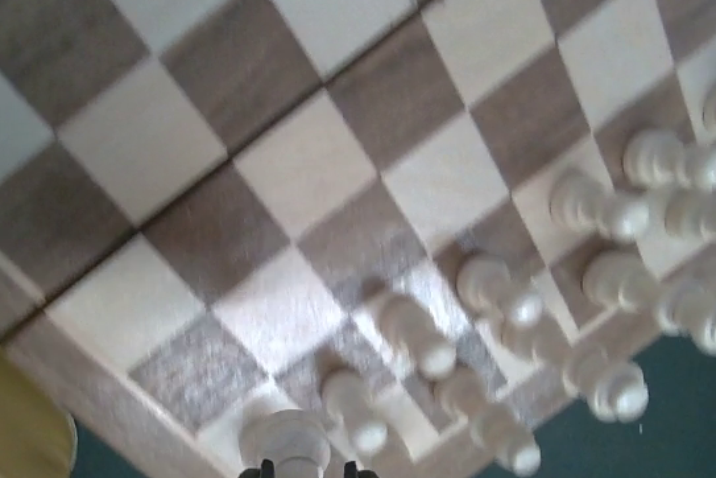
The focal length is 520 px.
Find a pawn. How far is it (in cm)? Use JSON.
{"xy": [583, 206], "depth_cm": 15.1}
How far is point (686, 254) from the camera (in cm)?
17.9
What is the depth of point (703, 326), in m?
0.13
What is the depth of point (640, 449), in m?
0.25
